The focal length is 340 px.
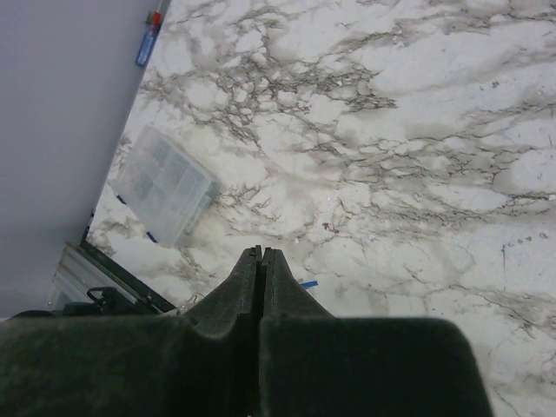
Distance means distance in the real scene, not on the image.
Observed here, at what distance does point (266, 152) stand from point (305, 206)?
0.362 feet

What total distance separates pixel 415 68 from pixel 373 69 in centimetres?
5.3

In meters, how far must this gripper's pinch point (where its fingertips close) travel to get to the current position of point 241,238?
0.362

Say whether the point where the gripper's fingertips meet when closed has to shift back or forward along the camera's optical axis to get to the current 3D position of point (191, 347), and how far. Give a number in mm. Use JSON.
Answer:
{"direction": "back", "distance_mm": 108}

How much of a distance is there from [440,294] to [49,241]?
29.95 inches

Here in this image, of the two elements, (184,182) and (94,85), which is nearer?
(184,182)

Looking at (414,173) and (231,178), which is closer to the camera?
(414,173)

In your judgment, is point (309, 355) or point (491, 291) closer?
point (309, 355)

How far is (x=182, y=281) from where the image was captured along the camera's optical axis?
55.5 cm

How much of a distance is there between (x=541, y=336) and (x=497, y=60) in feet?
0.939

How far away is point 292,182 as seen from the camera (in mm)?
477

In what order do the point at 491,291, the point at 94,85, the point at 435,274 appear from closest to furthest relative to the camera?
the point at 491,291, the point at 435,274, the point at 94,85

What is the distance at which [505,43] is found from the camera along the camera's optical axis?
1.205 feet

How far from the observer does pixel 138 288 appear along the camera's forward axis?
609 millimetres

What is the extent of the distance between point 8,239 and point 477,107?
82.7 centimetres

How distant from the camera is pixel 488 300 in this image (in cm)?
33.4

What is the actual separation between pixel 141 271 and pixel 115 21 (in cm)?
51.9

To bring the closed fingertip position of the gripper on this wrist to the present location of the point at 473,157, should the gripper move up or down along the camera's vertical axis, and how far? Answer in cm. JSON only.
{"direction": "up", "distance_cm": 7.7}

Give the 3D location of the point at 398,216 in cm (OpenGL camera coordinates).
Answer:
(13.6, -0.7, -39.4)

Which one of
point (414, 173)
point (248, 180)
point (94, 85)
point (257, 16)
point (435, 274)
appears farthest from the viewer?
point (94, 85)

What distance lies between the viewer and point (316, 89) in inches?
19.04

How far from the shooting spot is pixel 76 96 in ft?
2.244

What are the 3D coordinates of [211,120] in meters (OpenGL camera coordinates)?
(-0.119, 0.156, -0.585)

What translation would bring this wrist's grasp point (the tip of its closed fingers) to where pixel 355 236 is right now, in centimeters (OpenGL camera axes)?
(9.7, -1.2, -26.7)

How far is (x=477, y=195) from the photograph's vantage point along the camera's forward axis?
35.5cm

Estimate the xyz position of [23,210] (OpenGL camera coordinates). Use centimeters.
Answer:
(-51.1, 0.1, -66.9)

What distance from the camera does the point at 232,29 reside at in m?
0.598
